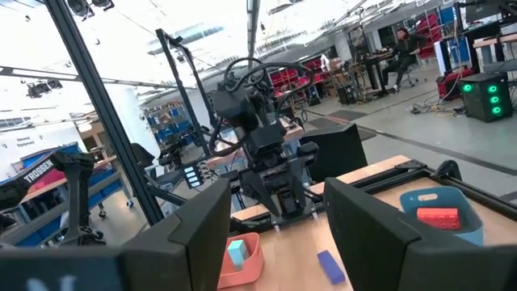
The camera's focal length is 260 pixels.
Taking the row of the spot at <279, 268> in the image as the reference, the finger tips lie above it.
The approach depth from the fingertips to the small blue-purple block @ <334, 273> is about 25.9 cm.
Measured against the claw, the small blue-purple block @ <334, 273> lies right.
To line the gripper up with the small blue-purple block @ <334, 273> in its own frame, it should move 12.8 cm to the right and 32.7 cm down.
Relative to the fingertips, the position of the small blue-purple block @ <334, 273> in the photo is lower.
